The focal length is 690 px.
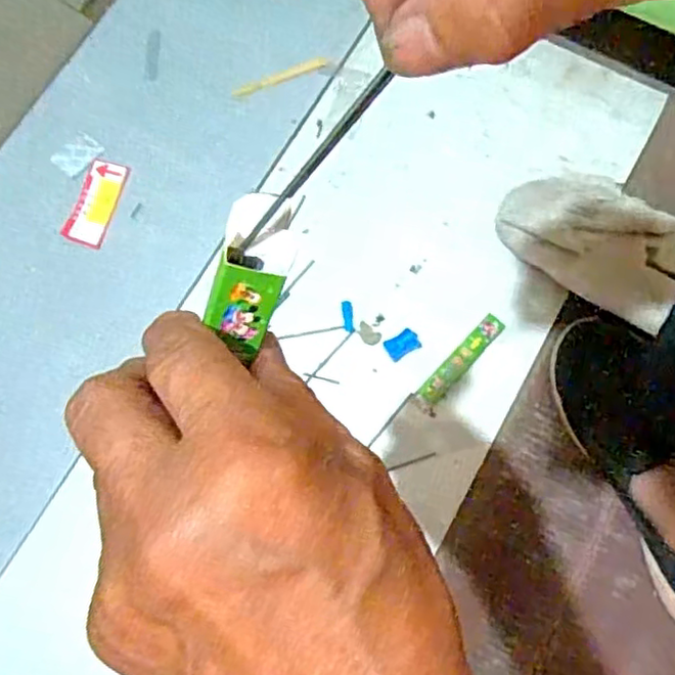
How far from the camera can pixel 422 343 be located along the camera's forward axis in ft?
2.056

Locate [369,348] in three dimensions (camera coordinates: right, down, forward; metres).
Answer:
(0.029, 0.010, 0.629)

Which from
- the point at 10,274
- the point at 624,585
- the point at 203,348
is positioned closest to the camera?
the point at 203,348

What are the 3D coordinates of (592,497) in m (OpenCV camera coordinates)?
(0.220, 0.138, 0.593)

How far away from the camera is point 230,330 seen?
202mm

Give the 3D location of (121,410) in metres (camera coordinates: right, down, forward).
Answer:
(-0.054, 0.018, 0.172)

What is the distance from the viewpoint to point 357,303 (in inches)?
25.18

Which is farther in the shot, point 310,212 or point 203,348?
point 310,212

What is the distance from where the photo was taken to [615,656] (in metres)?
0.565

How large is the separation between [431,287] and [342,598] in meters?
0.510

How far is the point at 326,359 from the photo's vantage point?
0.628 meters

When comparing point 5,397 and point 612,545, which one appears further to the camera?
point 5,397

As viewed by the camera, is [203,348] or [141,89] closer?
[203,348]

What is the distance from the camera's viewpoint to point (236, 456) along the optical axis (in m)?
0.150

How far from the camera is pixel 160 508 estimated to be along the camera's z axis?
150mm

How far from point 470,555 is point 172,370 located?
47.1 centimetres

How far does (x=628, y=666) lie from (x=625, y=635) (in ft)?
0.076

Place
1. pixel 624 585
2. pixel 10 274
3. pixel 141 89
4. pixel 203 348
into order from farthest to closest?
pixel 141 89 → pixel 10 274 → pixel 624 585 → pixel 203 348

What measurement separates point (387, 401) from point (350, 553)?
0.463 meters

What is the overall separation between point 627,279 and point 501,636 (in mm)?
319

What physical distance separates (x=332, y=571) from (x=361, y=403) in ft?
1.524

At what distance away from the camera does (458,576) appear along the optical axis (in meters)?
0.577

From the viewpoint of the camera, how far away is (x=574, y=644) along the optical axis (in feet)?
1.866
